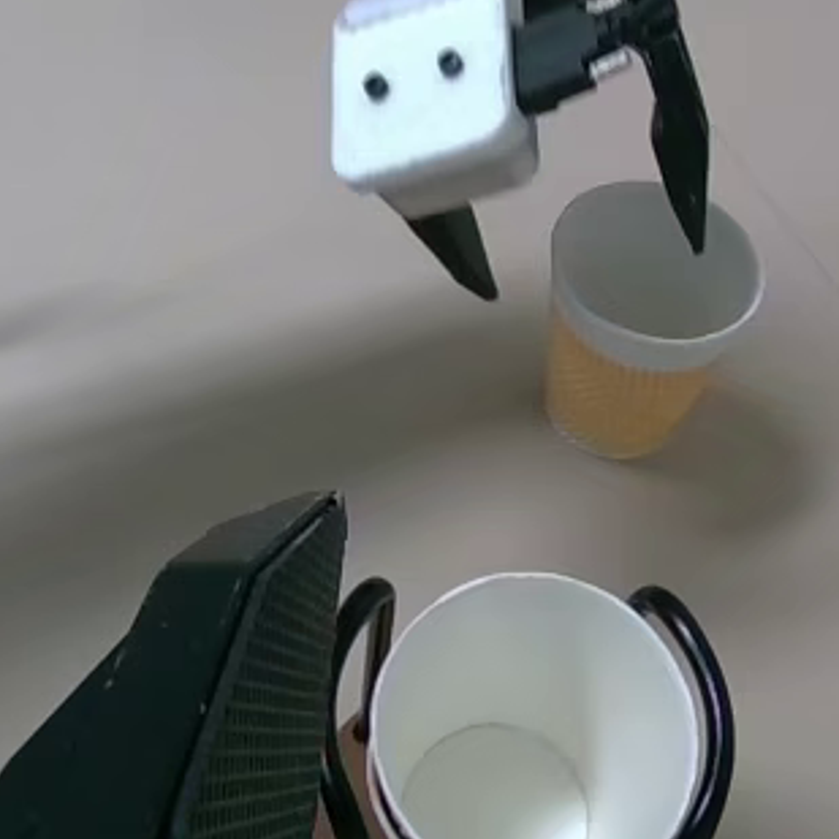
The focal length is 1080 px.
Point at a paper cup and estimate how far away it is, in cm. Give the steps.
Pixel: (620, 384)
Endpoints: (552, 317), (744, 324)
Span in pixels = sqrt((744 - 552)^2 + (324 - 317)^2) = 192 px
Actual span ≈ 6.3 cm
Distance from the camera = focal length * actual span / span in pixels = 1080 * 6.3 / 192 = 35.4 cm
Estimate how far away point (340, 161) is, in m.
0.26
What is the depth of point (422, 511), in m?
0.39
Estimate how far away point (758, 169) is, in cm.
51.1
